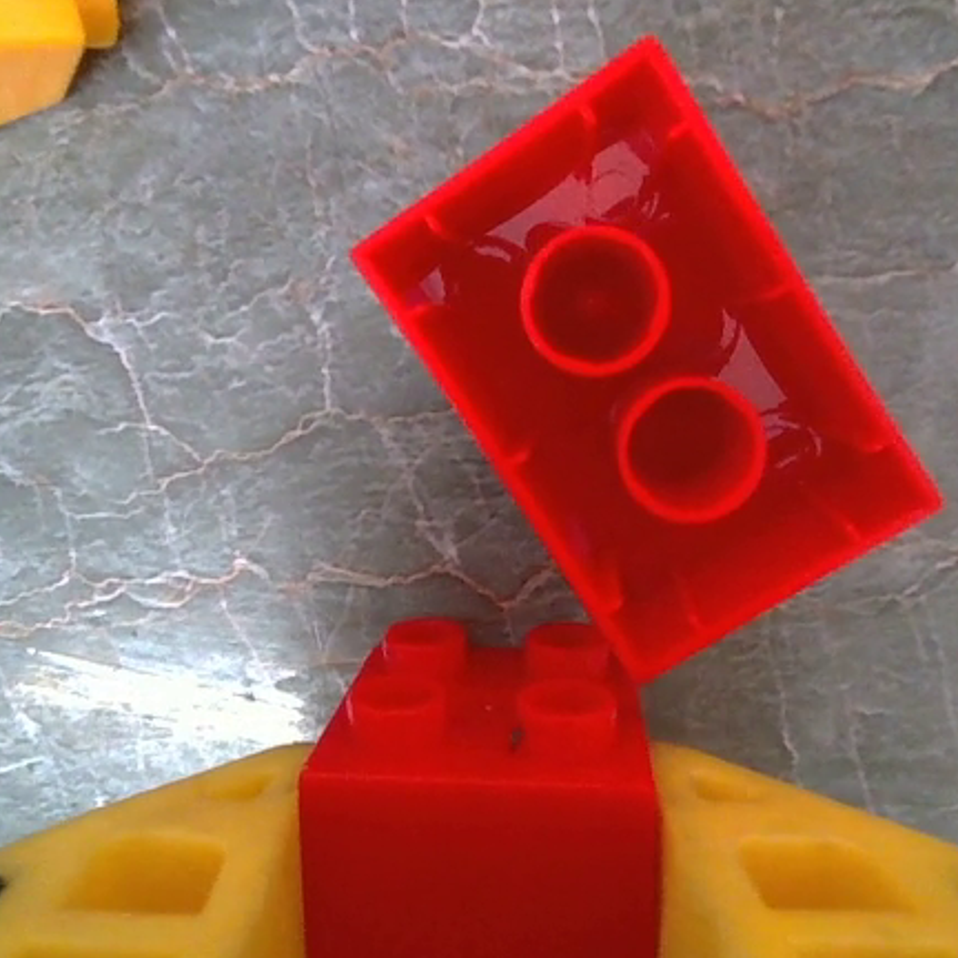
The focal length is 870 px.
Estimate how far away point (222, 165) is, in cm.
10.0
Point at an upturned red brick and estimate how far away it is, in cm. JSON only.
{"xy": [644, 362], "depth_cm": 8.3}
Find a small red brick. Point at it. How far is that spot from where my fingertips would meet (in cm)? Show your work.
Where the fingertips would meet: pixel (489, 788), depth ≈ 9.3 cm
Small red brick: pixel (477, 828), depth ≈ 7.3 cm
Ahead = object depth - fingertip depth = 7.3 - 9.3 = -2.0 cm
Right of the fingertips ≈ -0.1 cm
Down from the fingertips ≈ -0.4 cm
Total distance = √(ahead² + right² + down²) = √((-2.0)² + (-0.1)² + (-0.4)²) = 2.0 cm
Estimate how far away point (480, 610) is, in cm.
10.5
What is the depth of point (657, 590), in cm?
8.4
